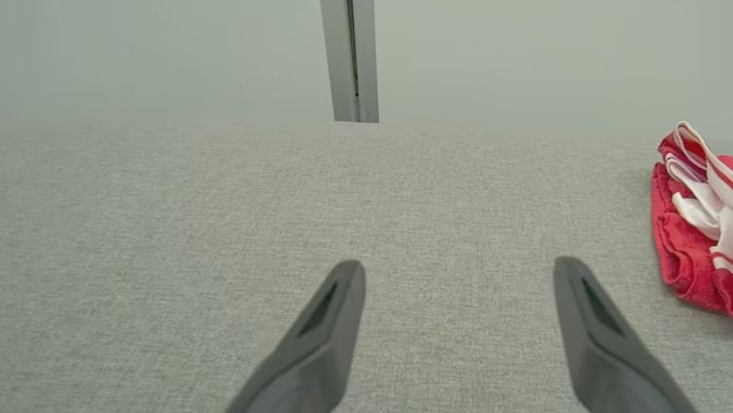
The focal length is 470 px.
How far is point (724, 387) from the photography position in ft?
0.64

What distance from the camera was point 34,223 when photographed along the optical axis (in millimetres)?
340

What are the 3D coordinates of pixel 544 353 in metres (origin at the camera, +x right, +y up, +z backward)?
(0.087, -0.072, -0.218)

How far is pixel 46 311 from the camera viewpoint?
0.882 feet

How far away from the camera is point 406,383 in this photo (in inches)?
8.38

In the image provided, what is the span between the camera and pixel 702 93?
68.3 cm

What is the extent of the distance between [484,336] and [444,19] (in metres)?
0.60

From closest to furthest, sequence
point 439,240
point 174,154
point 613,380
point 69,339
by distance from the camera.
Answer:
point 613,380 → point 69,339 → point 439,240 → point 174,154

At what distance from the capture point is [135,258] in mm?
298

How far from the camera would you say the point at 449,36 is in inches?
28.50

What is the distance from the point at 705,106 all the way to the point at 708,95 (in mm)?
17

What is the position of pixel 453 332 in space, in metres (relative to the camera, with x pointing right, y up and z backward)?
(0.044, -0.064, -0.234)

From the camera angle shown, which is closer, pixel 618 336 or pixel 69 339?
pixel 618 336

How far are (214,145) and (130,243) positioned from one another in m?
0.15

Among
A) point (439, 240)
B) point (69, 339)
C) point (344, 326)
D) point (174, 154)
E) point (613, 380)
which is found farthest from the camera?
point (174, 154)

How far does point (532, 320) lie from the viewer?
0.774 feet

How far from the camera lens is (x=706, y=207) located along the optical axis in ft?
0.90

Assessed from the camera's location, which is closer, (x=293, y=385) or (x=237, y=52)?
(x=293, y=385)

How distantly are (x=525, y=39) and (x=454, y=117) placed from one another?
0.533 feet

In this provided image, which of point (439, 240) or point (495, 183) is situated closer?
point (439, 240)

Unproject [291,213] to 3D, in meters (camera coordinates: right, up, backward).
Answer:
(-0.049, -0.006, -0.329)

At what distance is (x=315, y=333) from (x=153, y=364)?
0.18 m

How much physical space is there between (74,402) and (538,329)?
217 millimetres
